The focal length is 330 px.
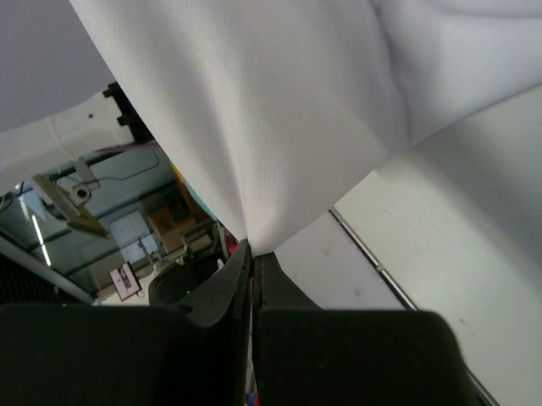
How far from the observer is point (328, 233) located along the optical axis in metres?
0.413

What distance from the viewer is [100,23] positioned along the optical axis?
0.135 metres

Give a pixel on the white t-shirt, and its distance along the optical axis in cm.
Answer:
[279, 111], 13.8 cm

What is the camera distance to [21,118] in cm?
67.4

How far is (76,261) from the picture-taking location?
4.743 metres

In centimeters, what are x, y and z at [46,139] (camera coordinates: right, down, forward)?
(-29.1, -8.9, 42.3)

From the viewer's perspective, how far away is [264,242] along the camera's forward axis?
134 millimetres

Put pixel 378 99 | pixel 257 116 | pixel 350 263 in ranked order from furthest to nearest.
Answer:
pixel 350 263 → pixel 378 99 → pixel 257 116

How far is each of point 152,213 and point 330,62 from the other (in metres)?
5.325

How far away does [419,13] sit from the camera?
0.592ft

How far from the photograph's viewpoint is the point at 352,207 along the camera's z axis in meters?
0.337

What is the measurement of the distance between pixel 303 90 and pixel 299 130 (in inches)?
0.77

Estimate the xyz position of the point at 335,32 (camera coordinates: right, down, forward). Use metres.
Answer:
(0.033, -0.089, 0.167)

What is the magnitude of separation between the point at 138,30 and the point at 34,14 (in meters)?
0.637

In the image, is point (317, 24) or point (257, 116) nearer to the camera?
point (257, 116)

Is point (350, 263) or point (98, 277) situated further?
point (98, 277)

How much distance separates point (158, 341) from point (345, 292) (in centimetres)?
44.9

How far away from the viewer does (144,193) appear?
4.943 meters
